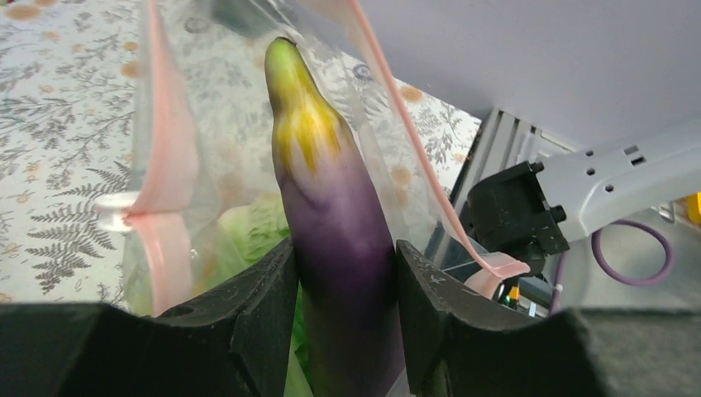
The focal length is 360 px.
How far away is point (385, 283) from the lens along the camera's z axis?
132 millimetres

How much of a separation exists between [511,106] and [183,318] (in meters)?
0.64

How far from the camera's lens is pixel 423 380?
9.5 centimetres

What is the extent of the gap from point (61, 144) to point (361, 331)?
0.46 m

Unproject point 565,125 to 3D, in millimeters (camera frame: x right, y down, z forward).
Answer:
(353, -128, 585)

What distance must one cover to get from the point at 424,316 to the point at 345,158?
57 millimetres

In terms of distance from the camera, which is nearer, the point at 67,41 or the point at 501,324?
the point at 501,324

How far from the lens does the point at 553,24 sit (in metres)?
0.49

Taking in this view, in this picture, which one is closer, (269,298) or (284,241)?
(269,298)

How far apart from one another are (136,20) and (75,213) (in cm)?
36.1

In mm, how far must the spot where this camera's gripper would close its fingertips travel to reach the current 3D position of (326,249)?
27

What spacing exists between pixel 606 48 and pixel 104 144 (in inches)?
26.27

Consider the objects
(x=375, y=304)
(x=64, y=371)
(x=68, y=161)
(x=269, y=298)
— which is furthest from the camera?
(x=68, y=161)

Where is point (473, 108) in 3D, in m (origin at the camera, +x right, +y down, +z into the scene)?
(0.217, -0.168, 0.636)

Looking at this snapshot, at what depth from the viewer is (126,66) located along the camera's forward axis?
0.50 m

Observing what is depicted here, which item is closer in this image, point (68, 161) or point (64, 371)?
point (64, 371)

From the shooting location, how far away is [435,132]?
545 mm

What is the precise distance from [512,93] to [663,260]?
12.84 inches

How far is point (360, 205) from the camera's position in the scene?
0.405 ft

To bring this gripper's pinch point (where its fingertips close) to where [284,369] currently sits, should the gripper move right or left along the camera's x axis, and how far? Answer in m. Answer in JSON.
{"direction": "left", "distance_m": 0.020}

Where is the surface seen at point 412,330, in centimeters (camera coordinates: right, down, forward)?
(1.9, 4.0, 11.1)

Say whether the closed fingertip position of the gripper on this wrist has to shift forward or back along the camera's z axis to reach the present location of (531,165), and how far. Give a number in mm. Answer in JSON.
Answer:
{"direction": "forward", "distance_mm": 157}

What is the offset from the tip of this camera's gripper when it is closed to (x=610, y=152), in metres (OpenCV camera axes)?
(0.204, -0.058, 0.125)

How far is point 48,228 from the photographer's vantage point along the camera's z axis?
0.35 metres

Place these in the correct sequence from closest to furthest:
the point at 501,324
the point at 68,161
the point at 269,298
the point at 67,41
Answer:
the point at 501,324 → the point at 269,298 → the point at 68,161 → the point at 67,41

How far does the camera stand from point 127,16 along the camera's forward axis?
0.56 metres

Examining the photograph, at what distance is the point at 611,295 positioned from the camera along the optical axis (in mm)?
438
